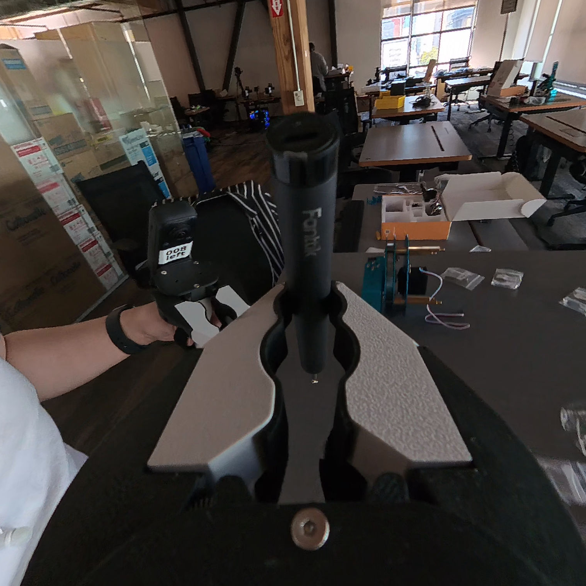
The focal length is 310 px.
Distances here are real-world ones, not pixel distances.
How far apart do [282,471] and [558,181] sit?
14.804ft

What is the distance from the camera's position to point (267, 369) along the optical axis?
0.295 feet

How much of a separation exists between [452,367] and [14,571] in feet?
1.488

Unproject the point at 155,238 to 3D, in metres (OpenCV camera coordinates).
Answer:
(-0.142, -0.054, 0.342)

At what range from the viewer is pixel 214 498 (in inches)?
2.22

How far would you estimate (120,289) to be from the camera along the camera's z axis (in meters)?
2.881

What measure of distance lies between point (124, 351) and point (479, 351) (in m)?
0.465

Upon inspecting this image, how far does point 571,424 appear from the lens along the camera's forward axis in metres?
0.293

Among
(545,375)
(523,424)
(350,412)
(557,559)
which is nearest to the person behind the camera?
(557,559)

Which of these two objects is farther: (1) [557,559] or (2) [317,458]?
(2) [317,458]

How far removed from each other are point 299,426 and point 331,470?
6.2cm

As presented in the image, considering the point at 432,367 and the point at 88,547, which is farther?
the point at 432,367

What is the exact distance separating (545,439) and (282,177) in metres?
0.375

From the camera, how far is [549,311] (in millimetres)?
428

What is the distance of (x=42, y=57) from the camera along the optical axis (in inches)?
94.33

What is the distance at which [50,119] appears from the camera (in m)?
2.417

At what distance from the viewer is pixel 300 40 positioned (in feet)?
9.772

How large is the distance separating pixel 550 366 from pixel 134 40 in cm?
412.6

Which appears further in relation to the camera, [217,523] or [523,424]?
[523,424]

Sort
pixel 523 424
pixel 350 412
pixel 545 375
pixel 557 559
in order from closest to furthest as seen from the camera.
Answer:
pixel 557 559 < pixel 350 412 < pixel 523 424 < pixel 545 375

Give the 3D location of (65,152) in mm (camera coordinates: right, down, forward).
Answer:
(-1667, -1021, 2518)

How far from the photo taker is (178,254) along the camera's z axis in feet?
1.259

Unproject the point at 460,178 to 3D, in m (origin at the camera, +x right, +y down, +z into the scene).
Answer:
(0.810, -0.545, 1.479)
